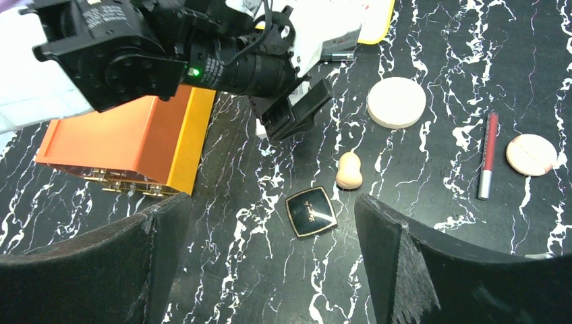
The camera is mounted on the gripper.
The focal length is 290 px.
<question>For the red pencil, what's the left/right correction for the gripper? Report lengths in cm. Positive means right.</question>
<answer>29.5</answer>
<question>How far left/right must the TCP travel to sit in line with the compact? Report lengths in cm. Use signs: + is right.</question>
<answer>4.6</answer>
